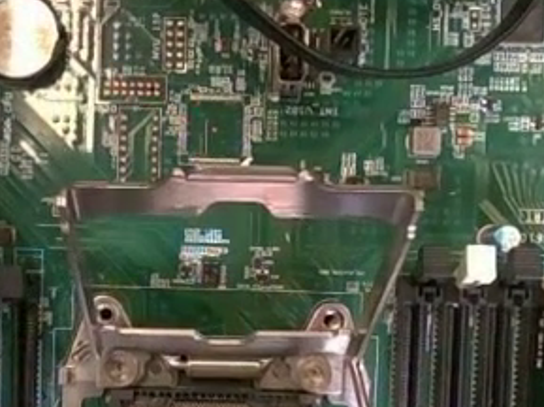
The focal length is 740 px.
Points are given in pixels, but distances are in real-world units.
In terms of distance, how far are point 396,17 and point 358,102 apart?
2.2cm

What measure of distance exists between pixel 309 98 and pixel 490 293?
6.3 centimetres

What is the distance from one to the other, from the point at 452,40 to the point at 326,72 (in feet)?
0.10

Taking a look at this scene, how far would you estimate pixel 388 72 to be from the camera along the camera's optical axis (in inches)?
6.72

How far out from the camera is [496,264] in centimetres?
17.5

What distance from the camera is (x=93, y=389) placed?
0.17 metres

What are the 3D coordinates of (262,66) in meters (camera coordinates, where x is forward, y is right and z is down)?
(0.189, -0.003, -0.033)

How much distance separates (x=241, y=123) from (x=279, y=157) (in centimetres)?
1.2

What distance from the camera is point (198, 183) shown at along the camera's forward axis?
12.2 centimetres

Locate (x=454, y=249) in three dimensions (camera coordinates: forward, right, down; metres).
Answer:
(0.190, 0.044, 0.012)

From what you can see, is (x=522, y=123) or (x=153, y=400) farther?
(x=522, y=123)

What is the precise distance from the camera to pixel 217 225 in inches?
7.23

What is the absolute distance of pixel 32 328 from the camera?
17.4cm

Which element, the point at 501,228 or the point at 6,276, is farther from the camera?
the point at 501,228

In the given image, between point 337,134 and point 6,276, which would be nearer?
point 6,276

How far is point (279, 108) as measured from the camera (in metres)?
0.19

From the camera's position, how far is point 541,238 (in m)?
0.19

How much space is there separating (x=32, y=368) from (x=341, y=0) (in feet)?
0.38

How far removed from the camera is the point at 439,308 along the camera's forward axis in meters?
0.18

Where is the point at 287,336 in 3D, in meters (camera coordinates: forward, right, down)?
(0.178, 0.004, 0.032)

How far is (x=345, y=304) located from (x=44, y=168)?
0.08 metres
